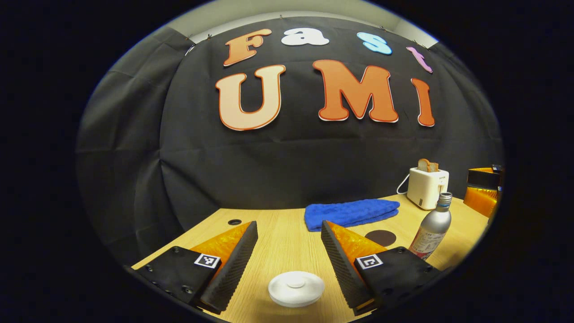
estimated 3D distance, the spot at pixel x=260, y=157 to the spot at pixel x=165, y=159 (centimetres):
50.5
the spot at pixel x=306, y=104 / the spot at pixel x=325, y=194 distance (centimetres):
42.8
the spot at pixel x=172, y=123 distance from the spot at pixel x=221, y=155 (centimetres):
35.0
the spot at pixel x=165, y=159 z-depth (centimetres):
52.3
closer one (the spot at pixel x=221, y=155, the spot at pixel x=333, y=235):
spot at pixel x=333, y=235
